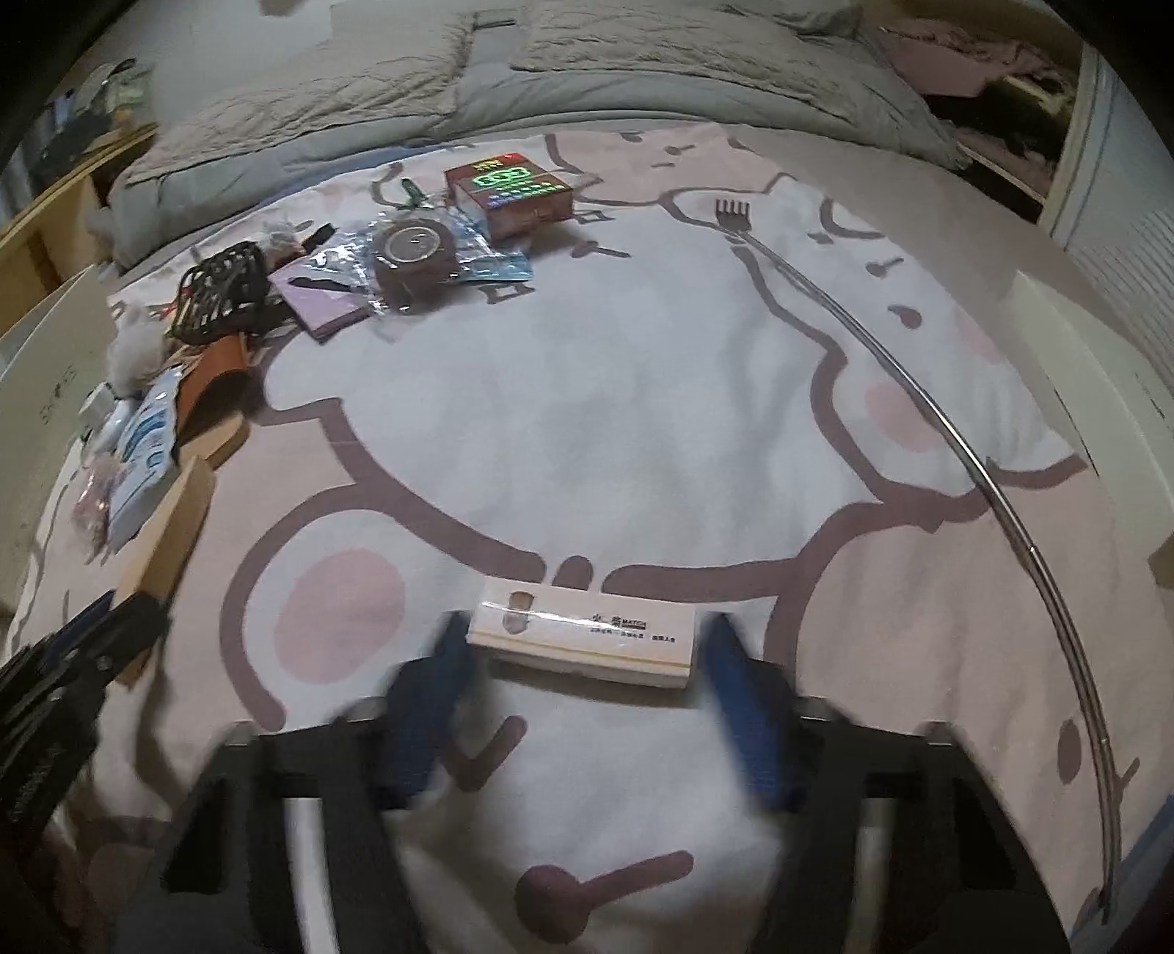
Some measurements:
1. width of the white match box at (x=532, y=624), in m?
approximately 0.019 m
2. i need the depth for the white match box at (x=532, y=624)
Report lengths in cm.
approximately 10.2 cm
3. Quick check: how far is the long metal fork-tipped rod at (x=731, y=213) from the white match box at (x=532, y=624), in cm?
approximately 30.9 cm
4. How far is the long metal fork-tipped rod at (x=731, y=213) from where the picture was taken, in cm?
approximately 26.5 cm
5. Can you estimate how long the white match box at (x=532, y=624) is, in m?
approximately 0.052 m
